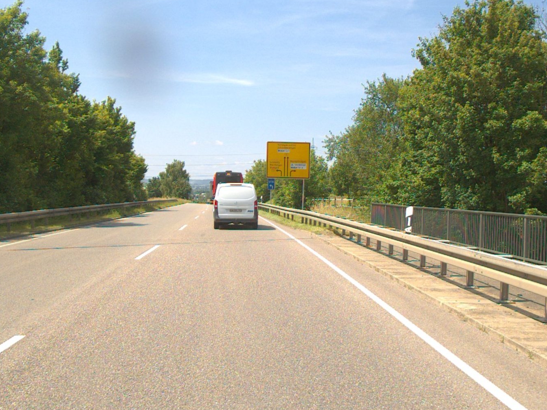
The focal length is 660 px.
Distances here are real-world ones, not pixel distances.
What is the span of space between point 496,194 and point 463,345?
18024 millimetres

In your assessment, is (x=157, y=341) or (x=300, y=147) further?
(x=300, y=147)

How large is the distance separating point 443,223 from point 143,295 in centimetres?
1151

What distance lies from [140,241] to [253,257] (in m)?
6.33

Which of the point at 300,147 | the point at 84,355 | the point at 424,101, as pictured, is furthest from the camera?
the point at 300,147

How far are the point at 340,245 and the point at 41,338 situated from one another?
40.8 ft

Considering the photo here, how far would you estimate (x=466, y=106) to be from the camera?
70.7ft

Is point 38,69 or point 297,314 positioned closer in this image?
point 297,314

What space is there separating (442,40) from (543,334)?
20676 mm

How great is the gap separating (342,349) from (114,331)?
8.34ft

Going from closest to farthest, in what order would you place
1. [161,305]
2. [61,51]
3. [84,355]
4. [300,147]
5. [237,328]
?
1. [84,355]
2. [237,328]
3. [161,305]
4. [61,51]
5. [300,147]

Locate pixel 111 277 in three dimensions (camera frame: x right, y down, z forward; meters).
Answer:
(-2.90, 1.23, 11.73)

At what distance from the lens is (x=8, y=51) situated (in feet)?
94.5

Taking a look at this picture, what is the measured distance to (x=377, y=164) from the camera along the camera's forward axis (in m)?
32.2

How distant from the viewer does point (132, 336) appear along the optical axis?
23.1 feet

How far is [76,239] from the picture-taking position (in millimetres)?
21683

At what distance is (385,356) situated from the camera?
6.30 m

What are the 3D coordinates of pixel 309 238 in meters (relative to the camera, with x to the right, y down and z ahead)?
(1.21, 1.07, 21.97)

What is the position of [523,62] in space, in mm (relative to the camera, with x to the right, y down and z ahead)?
(8252, -4490, 21865)

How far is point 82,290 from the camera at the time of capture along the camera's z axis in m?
10.1

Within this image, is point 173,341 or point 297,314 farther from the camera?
point 297,314

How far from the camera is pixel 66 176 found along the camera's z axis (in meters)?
46.6

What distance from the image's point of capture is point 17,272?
1257cm
